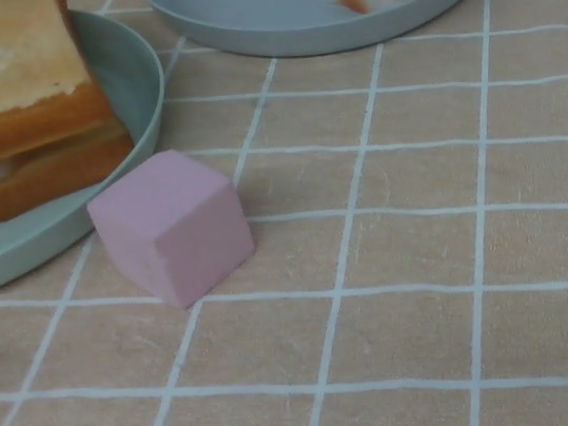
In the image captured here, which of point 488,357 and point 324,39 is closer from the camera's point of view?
point 488,357

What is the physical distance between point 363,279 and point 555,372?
77 millimetres

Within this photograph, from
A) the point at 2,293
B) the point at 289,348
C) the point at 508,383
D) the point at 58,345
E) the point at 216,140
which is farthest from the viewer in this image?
the point at 216,140

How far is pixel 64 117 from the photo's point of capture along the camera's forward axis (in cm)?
36.1

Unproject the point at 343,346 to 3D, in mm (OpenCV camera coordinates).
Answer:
(19, 43, 307)

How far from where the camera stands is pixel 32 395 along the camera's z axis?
1.055 feet

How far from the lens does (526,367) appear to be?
0.927 feet

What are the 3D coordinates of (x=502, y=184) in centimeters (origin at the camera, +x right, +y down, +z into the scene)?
(8.0, -1.1, 34.8)

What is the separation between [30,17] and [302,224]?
14.4 centimetres

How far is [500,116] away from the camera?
1.246 ft

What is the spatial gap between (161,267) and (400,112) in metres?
0.129

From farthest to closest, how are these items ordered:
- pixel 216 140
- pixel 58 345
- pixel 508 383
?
pixel 216 140 > pixel 58 345 > pixel 508 383

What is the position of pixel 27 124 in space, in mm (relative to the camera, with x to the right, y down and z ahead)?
(-89, -31, 359)

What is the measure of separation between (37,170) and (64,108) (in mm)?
34

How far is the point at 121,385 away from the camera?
316 millimetres

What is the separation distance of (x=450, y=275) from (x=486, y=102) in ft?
0.328

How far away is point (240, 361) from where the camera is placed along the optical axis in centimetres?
31.2

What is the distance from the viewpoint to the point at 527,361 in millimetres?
285

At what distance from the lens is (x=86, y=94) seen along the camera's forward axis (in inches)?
14.16

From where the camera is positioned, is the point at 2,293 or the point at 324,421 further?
the point at 2,293

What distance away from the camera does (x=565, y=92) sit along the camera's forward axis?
381 mm

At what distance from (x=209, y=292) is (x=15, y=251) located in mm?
67

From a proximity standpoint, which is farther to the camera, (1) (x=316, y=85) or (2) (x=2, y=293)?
(1) (x=316, y=85)
